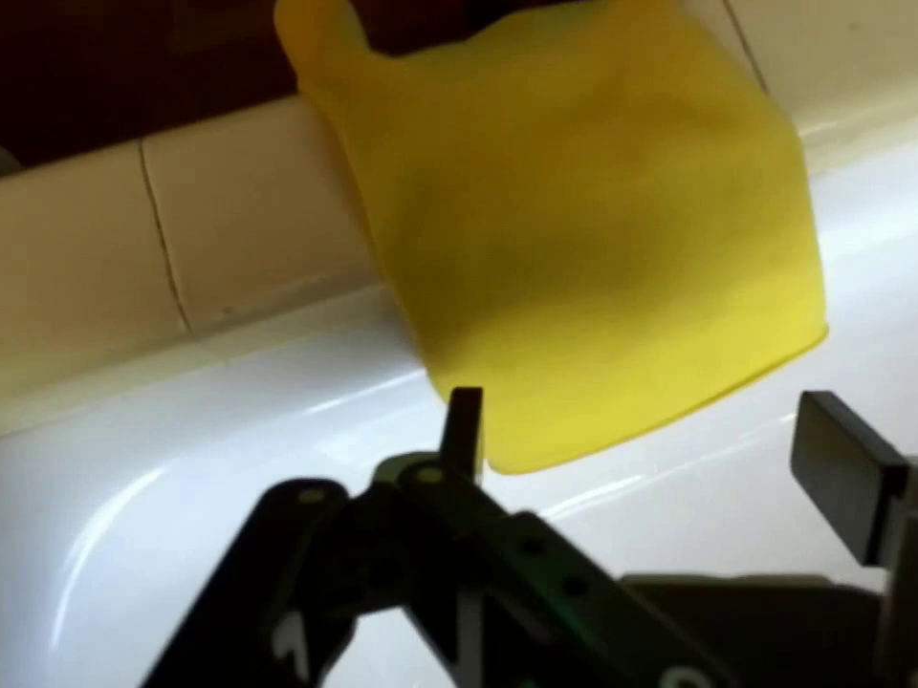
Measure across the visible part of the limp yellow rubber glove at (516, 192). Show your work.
Real size ≈ 10.5 cm
Edges: (375, 254), (757, 88)
Size in pixels = sqrt((757 - 375)^2 + (254 - 88)^2) = 417 px
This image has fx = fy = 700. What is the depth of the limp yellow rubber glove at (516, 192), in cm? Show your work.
Depth = focal length * real size / size in pixels = 700 * 10.5 / 417 = 17.6 cm
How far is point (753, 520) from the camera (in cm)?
34.6
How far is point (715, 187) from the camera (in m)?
0.178
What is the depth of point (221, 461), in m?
0.199
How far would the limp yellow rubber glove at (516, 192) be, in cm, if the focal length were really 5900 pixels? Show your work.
Depth = focal length * real size / size in pixels = 5900 * 10.5 / 417 = 148.6 cm
